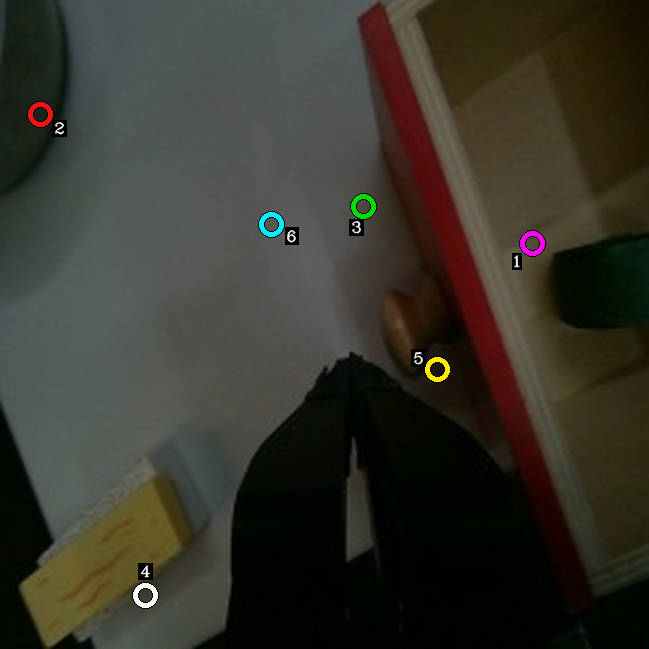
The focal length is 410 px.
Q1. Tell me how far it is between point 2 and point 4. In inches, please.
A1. Approximately 7.4 inches.

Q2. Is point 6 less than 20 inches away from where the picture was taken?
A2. Yes.

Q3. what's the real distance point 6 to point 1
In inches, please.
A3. Approximately 4.7 inches.

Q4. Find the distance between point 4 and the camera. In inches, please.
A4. Approximately 8.4 inches.

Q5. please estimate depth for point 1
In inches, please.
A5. Approximately 7.2 inches.

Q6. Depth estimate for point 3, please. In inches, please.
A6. Approximately 7.7 inches.

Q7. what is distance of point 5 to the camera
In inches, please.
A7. Approximately 7.4 inches.

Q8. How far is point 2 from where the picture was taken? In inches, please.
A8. Approximately 7.9 inches.

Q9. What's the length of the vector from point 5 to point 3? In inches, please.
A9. Approximately 2.6 inches.

